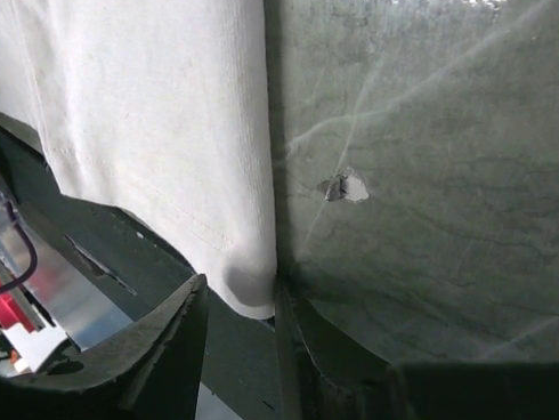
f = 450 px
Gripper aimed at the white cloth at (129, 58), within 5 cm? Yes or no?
No.
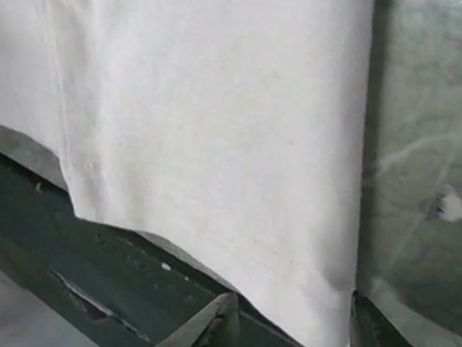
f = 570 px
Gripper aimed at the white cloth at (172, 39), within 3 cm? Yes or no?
No.
